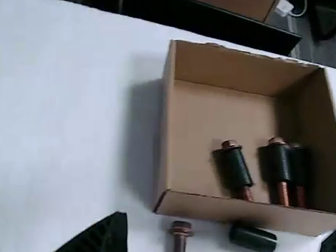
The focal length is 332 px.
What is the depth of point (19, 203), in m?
0.264
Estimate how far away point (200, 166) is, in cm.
30.2
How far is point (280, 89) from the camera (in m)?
0.344
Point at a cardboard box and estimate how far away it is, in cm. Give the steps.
Position in the image: (203, 113)
Endpoints: (255, 226), (268, 57)
Size in pixels = sqrt((268 - 255)**2 + (226 - 57)**2) = 169 px
Actual size ~ 15.9 cm
Depth = focal length * actual size / size in pixels = 332 * 15.9 / 169 = 31.2 cm
